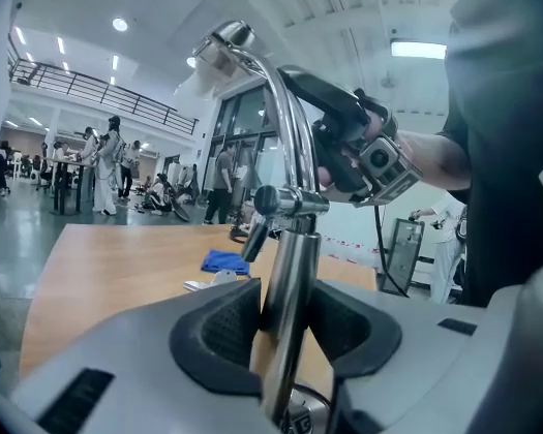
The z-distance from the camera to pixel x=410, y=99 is 1.48 m.
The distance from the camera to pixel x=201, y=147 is 5.32 m.
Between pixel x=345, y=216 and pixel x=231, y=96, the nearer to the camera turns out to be pixel x=345, y=216.
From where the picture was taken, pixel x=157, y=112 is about 4.11 m away.
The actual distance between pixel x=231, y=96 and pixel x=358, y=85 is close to 5.14 m.
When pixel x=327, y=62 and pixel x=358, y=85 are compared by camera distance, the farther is pixel x=358, y=85.
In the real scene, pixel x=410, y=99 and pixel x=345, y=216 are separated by 2.26 m, point to point.
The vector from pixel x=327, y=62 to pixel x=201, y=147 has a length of 5.24 m.
